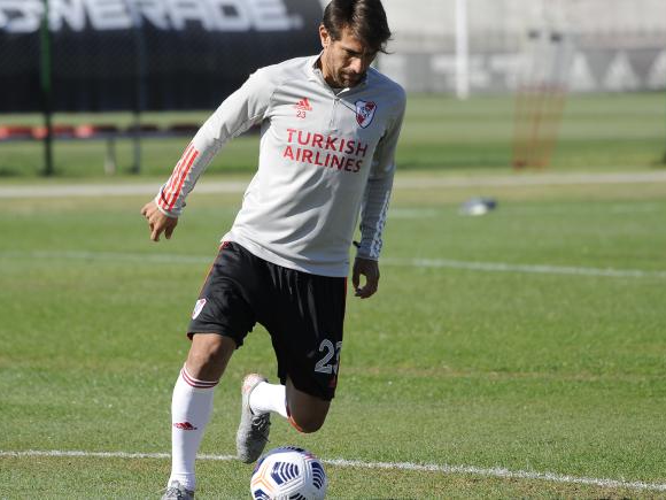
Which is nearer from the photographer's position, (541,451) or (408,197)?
(541,451)

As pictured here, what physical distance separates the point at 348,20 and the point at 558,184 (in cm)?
3331

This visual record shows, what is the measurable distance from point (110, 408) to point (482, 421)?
211cm

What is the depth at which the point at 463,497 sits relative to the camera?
37.3 feet

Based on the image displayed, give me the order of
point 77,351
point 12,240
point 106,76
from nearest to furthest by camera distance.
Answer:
point 77,351, point 12,240, point 106,76

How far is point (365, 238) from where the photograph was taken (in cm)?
1217

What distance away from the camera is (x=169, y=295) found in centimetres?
2337

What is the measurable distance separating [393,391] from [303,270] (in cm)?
490

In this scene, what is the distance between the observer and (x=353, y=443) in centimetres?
1353

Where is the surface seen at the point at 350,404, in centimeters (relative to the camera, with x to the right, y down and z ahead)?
(10, 86, 1552)

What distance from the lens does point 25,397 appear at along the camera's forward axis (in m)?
15.7

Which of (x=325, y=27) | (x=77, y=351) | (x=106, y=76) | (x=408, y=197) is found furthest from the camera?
(x=106, y=76)

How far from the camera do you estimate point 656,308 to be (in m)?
21.4

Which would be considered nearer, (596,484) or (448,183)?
(596,484)

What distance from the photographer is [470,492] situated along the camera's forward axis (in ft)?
37.8

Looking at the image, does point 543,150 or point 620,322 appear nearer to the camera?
point 620,322

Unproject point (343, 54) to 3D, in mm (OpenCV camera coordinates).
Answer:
(43, -768, 10954)

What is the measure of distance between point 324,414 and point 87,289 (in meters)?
12.6

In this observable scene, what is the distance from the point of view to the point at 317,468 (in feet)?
36.1

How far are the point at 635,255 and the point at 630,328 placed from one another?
304 inches

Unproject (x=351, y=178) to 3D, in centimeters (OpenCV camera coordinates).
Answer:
(8, -29, 1131)

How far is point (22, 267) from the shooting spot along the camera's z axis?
88.1 feet

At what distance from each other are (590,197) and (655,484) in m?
28.3
